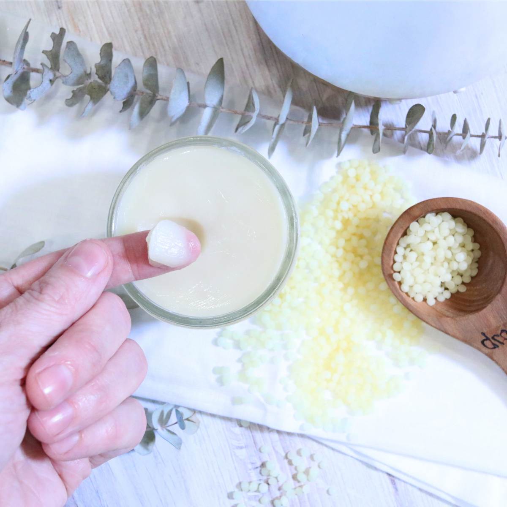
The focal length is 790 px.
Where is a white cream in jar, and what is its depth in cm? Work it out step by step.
Position in the image: (217, 223)
Opposite edges: (167, 150), (252, 301)
Span in the image = sqrt((252 - 167)**2 + (301 - 150)**2) = 173 px
Real span ~ 6.9 cm
Distance from the camera = focal length * real span / span in the image = 790 * 6.9 / 173 = 31.5 cm
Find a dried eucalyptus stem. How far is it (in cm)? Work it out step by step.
Position in the image: (209, 106)
Opposite edges: (0, 63), (500, 145)
Span in the image = sqrt((500 - 0)**2 + (145 - 63)**2) = 507 px
Real span ~ 21.6 cm
Distance from the camera = focal length * real span / span in the image = 790 * 21.6 / 507 = 33.7 cm
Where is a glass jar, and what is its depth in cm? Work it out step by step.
Position in the image: (289, 230)
Opposite edges: (208, 136), (221, 326)
Span in the image = sqrt((221 - 208)**2 + (326 - 136)**2) = 190 px
Real span ~ 7.6 cm
Distance from the camera = focal length * real span / span in the image = 790 * 7.6 / 190 = 31.6 cm
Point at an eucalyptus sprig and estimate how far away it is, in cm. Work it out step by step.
Position in the image: (164, 425)
Opposite edges: (134, 448), (195, 411)
Span in the image = sqrt((195 - 134)**2 + (448 - 411)**2) = 71 px
Real span ~ 3.2 cm
Distance from the camera = focal length * real span / span in the image = 790 * 3.2 / 71 = 35.6 cm
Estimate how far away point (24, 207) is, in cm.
34.9
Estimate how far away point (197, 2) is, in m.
0.349
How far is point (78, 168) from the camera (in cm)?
35.0
